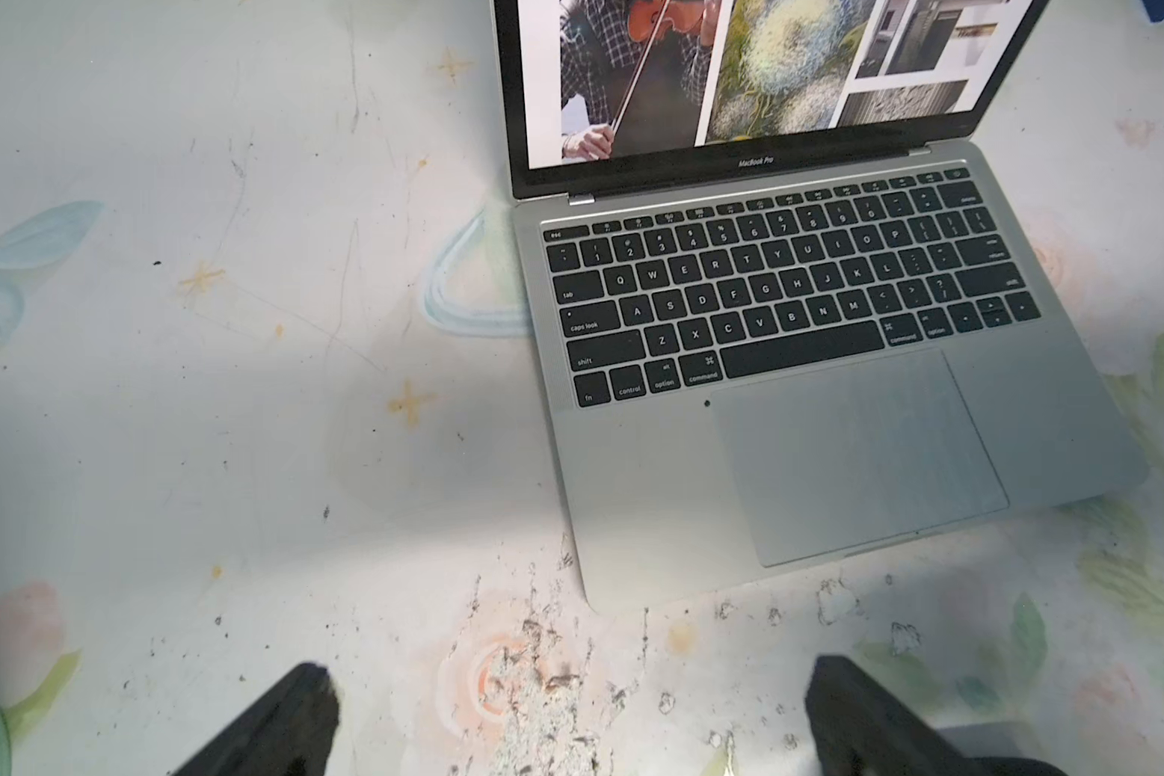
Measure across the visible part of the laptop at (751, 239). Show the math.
True size ≈ 31.1 cm
Edges: (521, 259), (1015, 218)
Size in pixels = √((1015 - 521)² + (259 - 218)²) = 496 px
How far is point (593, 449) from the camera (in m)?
0.255
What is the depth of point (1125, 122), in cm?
35.4
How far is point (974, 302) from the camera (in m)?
0.297
